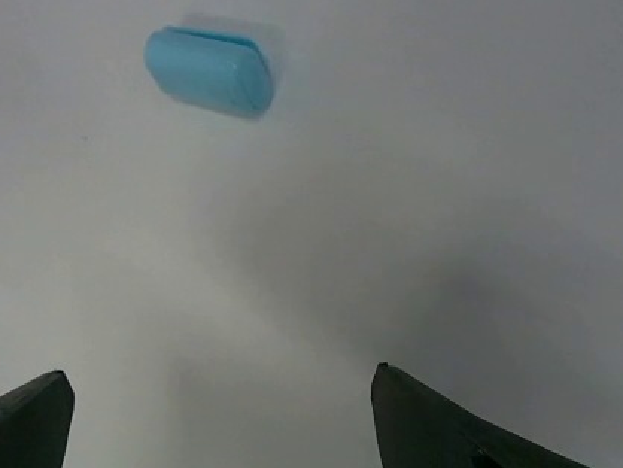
how big is the small blue cap lengthwise
I need it in inches. Leave out the unit. 1.7
Guess how far the small blue cap is from the lens. I need it in inches. Leave out the unit. 7.2
